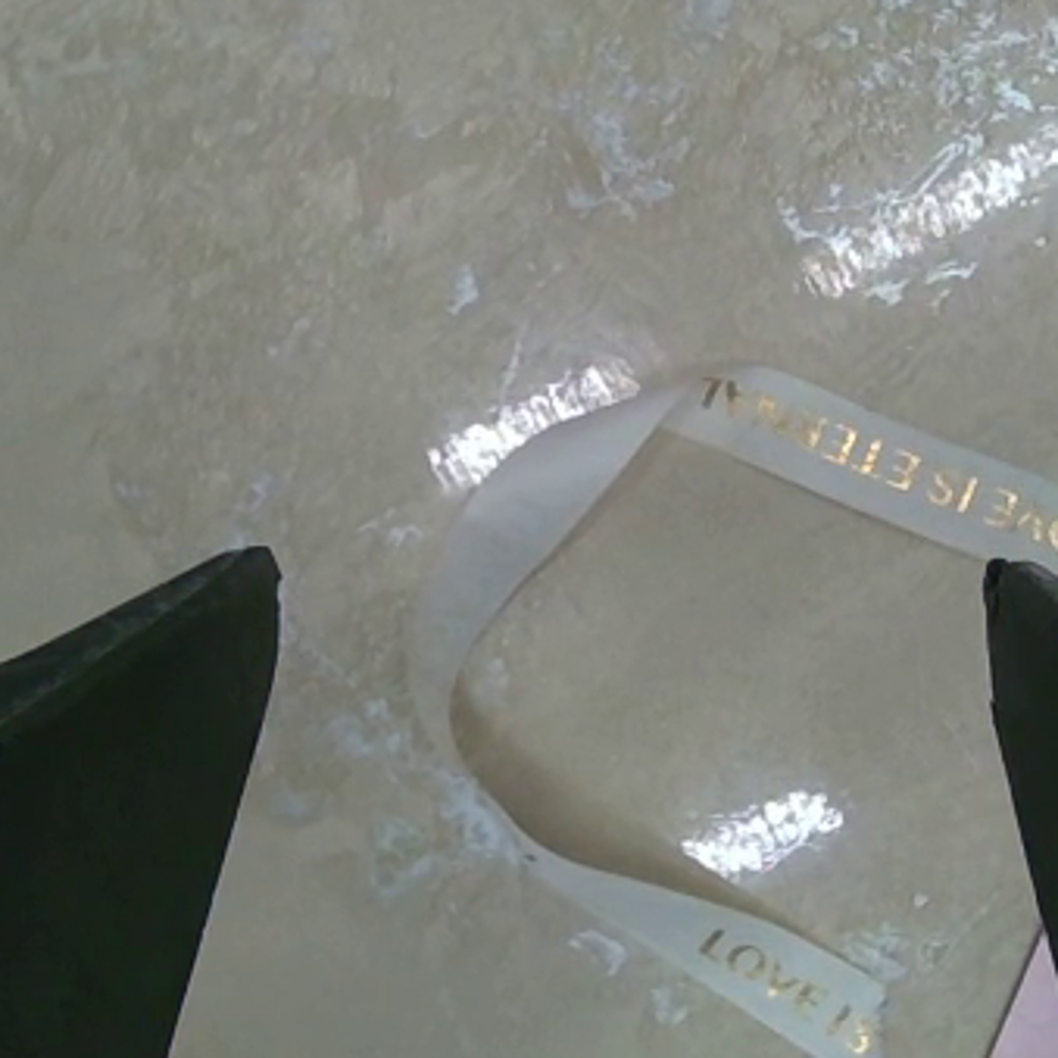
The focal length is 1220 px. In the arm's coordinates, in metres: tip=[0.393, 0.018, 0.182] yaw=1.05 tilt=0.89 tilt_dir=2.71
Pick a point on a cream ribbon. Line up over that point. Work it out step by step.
Cream ribbon: at (781, 426)
Going straight down, the gripper lands at: (722, 503)
Gap right in the image ~ 0.015 m
Gap up in the image ~ 0.020 m
Image right, in the arm's axes = (cos(yaw), sin(yaw)) = (cos(1.05), sin(1.05)) = (0.498, 0.867)
Image up, in the arm's axes = (-sin(yaw), cos(yaw)) = (-0.867, 0.498)
Move = gap right * image right + gap up * image up = 0.015 * (0.498, 0.867) + 0.020 * (-0.867, 0.498) = (-0.010, 0.023) m
Target = tip + move = (0.393, 0.018) + (-0.010, 0.023) = (0.383, 0.041) m
Length of the move = sqrt((-0.010)**2 + 0.023**2) = 0.025 m
Lined up before the move (within 0.02 m)? 0.025 >= 0.02, so no
